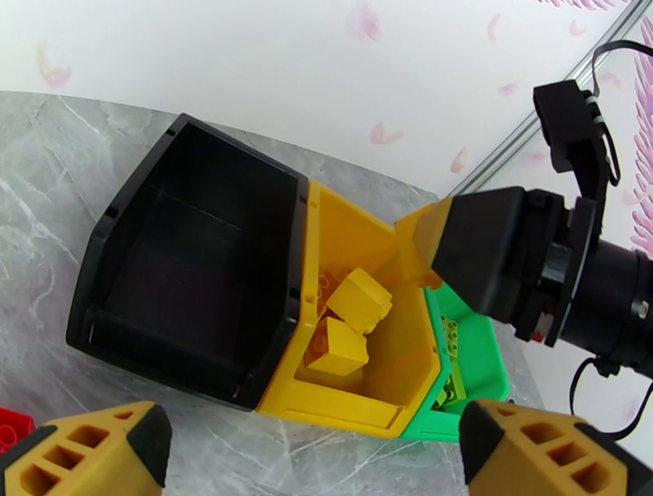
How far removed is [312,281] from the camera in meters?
0.21

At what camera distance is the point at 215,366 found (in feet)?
0.58

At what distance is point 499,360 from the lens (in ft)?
0.98

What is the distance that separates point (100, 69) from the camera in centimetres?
26.9

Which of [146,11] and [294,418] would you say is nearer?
[294,418]

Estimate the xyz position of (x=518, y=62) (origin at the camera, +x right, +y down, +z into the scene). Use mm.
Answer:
(360, -344, 447)

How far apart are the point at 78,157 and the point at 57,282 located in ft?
0.43

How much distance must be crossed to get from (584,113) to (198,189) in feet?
0.95

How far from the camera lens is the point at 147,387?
0.602 feet

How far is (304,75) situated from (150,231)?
0.27 metres

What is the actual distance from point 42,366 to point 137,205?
12.2 cm

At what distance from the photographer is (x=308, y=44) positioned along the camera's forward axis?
34.8cm

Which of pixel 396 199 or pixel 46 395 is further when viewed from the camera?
pixel 396 199

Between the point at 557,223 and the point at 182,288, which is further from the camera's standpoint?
the point at 182,288

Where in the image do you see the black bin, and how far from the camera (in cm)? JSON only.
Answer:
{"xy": [245, 160], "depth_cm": 26.0}

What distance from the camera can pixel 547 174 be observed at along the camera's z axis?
575 millimetres

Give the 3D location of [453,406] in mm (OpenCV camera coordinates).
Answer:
(144, 158, 313)

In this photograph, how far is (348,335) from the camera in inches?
10.38
